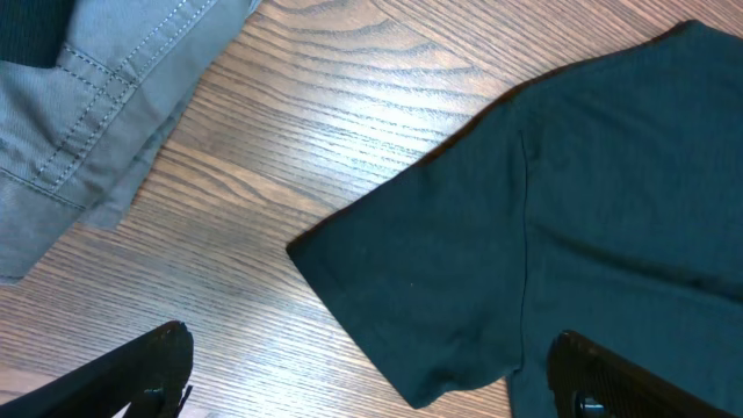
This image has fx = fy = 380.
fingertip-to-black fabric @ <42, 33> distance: 164 millimetres
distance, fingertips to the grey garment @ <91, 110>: 154 millimetres
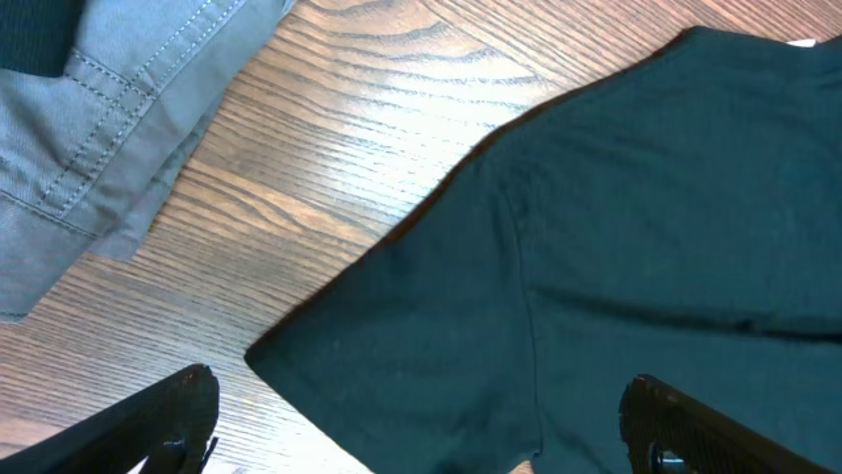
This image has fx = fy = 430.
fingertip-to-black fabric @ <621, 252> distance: 236 millimetres
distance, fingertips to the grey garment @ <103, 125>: 154 millimetres
